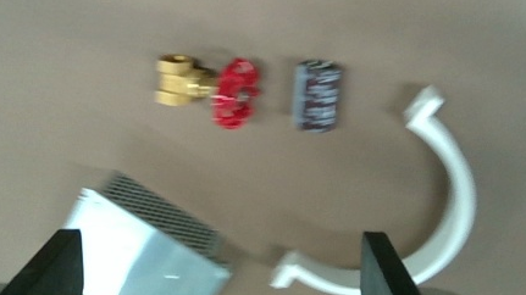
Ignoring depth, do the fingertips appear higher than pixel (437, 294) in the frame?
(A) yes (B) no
(A) yes
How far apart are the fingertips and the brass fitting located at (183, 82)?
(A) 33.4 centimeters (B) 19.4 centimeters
(B) 19.4 centimeters
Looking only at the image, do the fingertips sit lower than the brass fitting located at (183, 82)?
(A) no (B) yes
(B) yes
